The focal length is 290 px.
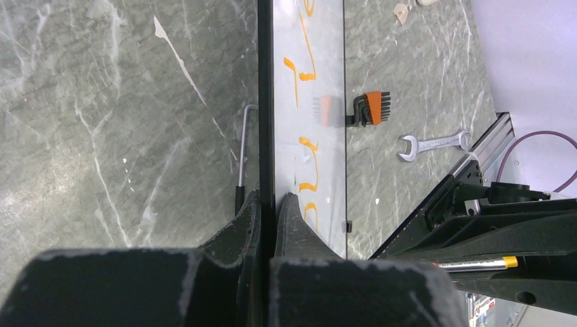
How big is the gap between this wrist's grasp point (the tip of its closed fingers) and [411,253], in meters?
0.131

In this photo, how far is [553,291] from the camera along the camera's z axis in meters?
0.176

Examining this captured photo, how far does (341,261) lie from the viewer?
3.5cm

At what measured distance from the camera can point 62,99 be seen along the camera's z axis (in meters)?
0.261

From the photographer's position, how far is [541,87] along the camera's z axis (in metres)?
0.630

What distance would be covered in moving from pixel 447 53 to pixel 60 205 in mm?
647

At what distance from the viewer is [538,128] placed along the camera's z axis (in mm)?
679

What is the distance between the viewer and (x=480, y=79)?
2.077 ft

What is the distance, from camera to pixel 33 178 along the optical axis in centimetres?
25.3

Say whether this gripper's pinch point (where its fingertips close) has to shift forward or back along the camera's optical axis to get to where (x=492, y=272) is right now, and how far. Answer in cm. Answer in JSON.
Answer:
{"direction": "forward", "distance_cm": 4.7}

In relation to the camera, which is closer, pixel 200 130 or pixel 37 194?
pixel 37 194

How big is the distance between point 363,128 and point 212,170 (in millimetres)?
245

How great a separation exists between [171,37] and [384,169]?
0.366m

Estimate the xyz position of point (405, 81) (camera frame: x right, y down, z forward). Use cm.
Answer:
(20.3, -14.4, 50.2)

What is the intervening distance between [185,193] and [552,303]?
12.34 inches

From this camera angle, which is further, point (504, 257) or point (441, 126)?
point (441, 126)

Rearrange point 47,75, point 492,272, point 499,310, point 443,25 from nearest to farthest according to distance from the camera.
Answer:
point 492,272, point 47,75, point 443,25, point 499,310

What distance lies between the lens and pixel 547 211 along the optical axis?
0.197 meters

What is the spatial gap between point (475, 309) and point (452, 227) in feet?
1.861

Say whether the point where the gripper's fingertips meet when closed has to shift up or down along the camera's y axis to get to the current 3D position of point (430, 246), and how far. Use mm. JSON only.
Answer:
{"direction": "down", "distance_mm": 45}

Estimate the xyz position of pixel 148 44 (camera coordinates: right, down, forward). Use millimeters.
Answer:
(-140, -121, 294)

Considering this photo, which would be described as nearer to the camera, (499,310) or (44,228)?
(44,228)

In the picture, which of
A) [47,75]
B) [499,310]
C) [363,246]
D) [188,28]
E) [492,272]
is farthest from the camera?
[499,310]

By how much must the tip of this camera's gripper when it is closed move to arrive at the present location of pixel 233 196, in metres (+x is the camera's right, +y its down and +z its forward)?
(-0.058, 0.020, 0.202)

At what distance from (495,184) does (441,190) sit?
3.47 inches

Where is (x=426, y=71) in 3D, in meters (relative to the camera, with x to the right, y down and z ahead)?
(0.252, -0.170, 0.531)

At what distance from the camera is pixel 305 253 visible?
77 mm
